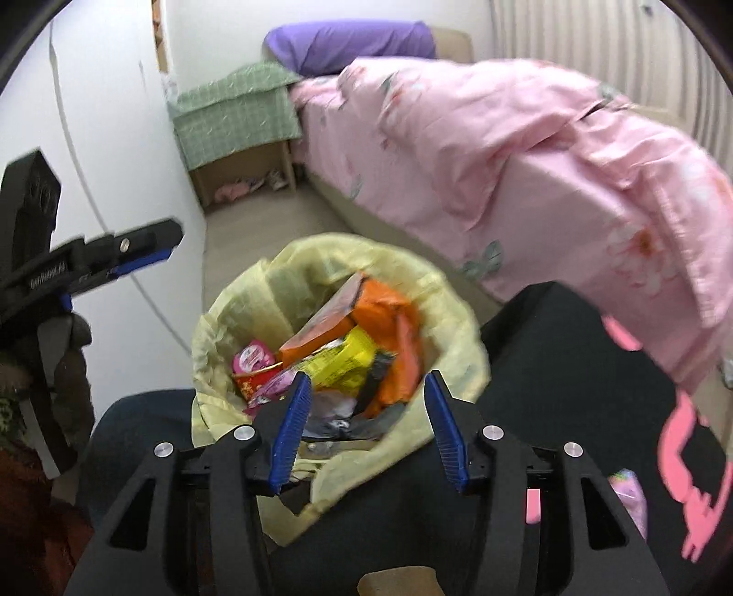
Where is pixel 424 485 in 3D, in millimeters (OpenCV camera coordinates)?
(31, 97, 131)

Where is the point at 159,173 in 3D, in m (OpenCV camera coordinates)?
(-0.768, -0.497, 0.745)

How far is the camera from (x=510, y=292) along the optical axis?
44.3 centimetres

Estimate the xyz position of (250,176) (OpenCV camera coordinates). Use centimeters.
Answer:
(-76.3, -85.8, 159.4)

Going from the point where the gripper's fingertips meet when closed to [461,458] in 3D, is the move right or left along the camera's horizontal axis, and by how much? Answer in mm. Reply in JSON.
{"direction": "right", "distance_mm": 25}

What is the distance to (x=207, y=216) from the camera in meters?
1.47

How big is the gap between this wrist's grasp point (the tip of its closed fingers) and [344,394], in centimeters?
11.2

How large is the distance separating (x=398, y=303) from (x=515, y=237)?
0.27 metres

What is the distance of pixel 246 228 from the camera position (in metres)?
1.32

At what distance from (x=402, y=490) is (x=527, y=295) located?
0.23 m

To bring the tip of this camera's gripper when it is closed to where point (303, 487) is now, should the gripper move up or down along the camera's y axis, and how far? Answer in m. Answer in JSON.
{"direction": "down", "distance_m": 0.072}

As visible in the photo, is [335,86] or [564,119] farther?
[335,86]

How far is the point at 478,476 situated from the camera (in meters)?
0.06

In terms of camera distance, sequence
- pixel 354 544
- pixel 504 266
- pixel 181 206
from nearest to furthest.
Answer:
pixel 354 544
pixel 504 266
pixel 181 206

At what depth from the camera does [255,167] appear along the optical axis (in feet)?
5.12

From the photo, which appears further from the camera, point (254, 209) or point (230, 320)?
point (254, 209)

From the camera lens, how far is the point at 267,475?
62 mm

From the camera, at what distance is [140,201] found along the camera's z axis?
57.6cm

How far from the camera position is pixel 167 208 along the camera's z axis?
2.623 feet

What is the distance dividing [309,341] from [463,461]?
0.18m

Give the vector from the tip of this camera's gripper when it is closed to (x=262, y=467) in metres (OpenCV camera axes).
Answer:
(-0.030, 0.007, -0.065)

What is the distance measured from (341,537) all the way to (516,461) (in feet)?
0.36

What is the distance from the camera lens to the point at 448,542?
0.11 meters

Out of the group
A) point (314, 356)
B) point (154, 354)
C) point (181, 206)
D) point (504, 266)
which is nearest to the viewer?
point (314, 356)

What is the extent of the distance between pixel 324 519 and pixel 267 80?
158.7 centimetres

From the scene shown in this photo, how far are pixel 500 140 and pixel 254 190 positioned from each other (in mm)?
1680

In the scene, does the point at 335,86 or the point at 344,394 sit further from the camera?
the point at 335,86
